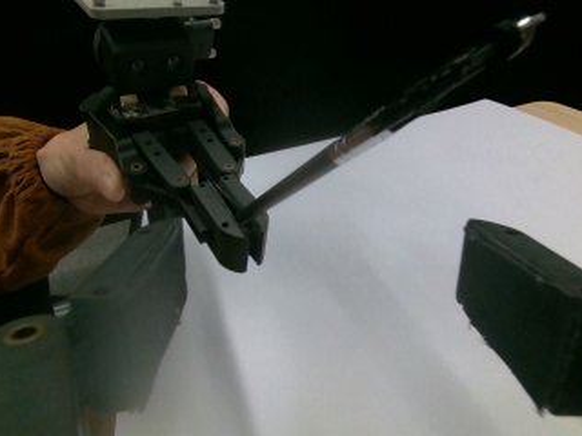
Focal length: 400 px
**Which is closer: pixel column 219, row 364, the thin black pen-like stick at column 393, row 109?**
the thin black pen-like stick at column 393, row 109

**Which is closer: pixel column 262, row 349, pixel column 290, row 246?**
pixel column 262, row 349

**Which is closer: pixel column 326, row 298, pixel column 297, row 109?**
pixel column 326, row 298

